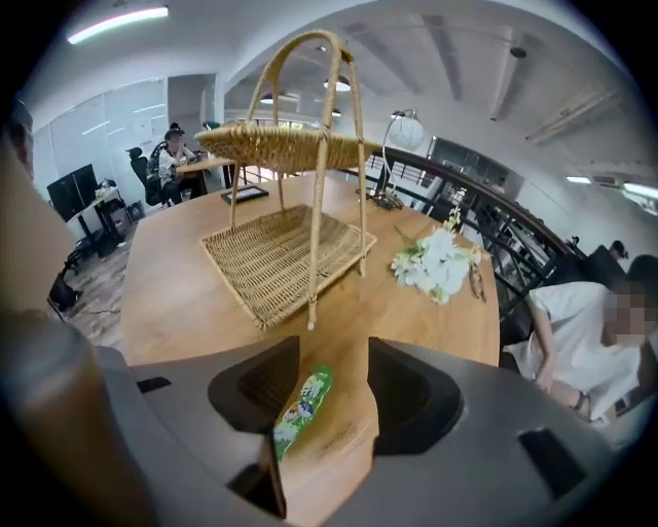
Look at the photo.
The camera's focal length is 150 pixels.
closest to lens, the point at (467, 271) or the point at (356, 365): the point at (356, 365)
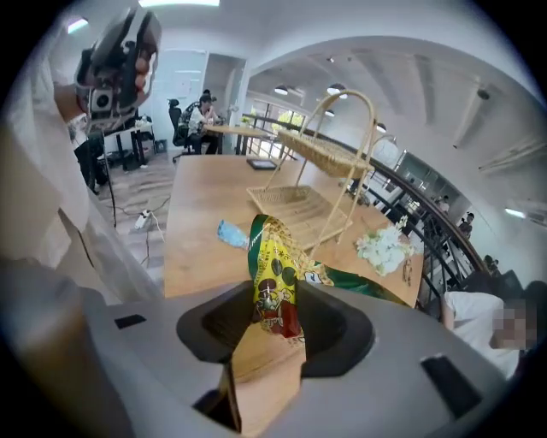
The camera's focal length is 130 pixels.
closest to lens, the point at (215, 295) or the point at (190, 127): the point at (215, 295)
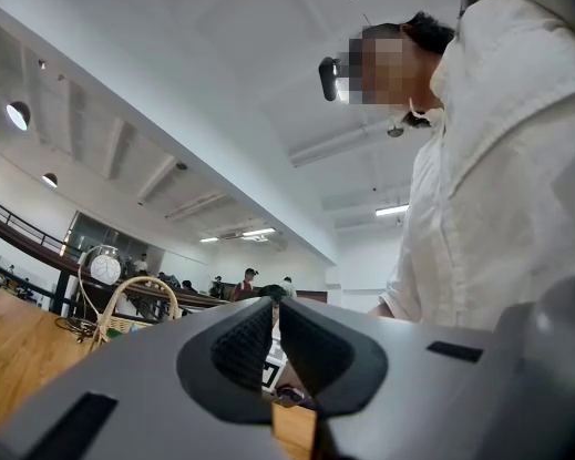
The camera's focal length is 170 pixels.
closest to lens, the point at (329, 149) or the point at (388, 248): the point at (329, 149)
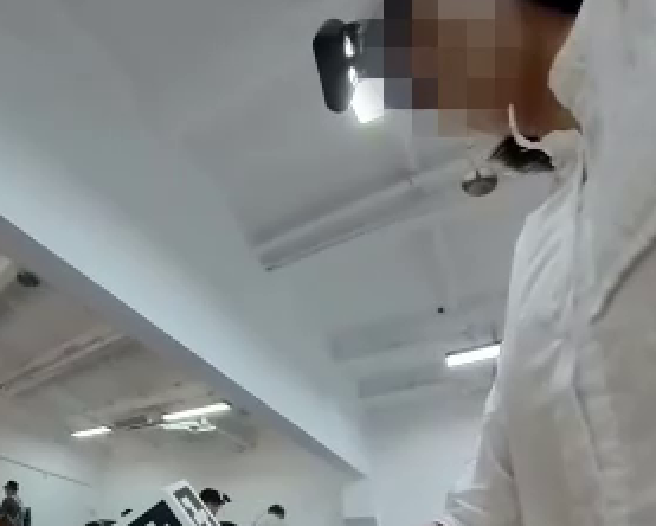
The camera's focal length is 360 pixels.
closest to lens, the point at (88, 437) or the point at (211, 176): the point at (211, 176)
